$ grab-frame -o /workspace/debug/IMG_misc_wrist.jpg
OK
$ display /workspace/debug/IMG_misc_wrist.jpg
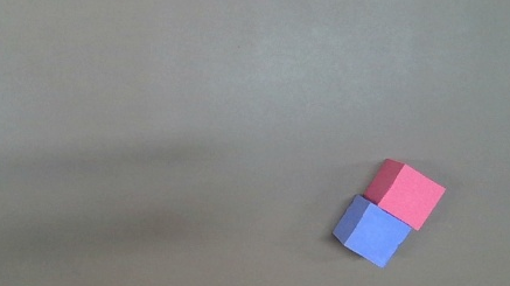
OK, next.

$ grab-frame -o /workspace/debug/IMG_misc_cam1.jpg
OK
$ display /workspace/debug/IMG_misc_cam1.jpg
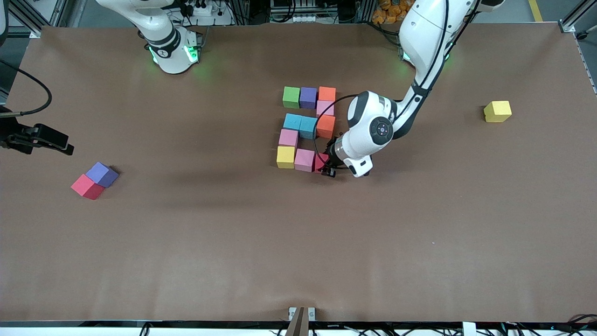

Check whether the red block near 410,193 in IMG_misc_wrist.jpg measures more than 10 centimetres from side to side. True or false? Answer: False
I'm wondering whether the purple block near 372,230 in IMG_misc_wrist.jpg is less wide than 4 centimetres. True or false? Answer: False
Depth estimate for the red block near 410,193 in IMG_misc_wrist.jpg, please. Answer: 53.6 centimetres
